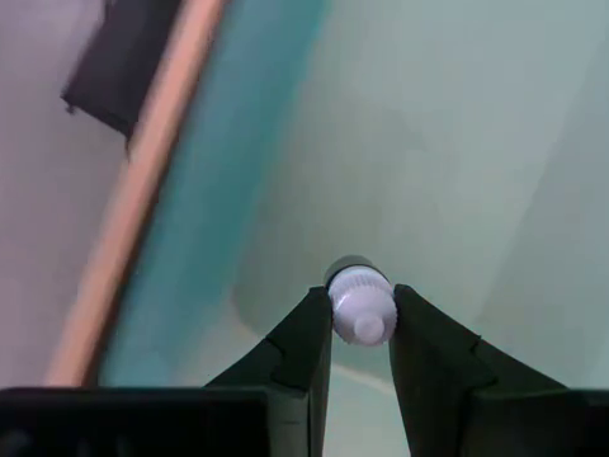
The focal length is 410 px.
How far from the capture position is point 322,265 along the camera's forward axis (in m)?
0.141

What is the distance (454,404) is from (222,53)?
12.5 centimetres

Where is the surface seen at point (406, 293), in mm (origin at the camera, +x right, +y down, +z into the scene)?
(25, 16, 100)

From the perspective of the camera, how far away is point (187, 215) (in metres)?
0.142

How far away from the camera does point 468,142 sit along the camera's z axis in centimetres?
13.7

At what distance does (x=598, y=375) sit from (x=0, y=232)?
0.647 meters

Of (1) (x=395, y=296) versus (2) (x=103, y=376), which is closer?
(1) (x=395, y=296)

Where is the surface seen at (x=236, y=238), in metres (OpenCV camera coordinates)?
(-0.023, 0.003, 0.142)

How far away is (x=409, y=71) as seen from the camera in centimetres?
13.6

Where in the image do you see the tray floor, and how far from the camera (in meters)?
(523, 151), 0.136 meters

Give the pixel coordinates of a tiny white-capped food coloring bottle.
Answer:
(358, 305)

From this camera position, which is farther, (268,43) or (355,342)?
(268,43)

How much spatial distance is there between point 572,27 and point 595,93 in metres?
0.023

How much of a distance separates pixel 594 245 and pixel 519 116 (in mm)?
52

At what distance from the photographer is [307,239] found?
14.1 cm

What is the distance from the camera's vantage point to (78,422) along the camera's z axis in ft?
0.117

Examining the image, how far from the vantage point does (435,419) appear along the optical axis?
0.069 metres

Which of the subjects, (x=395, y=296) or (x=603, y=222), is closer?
(x=395, y=296)

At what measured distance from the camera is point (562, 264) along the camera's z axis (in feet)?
0.454
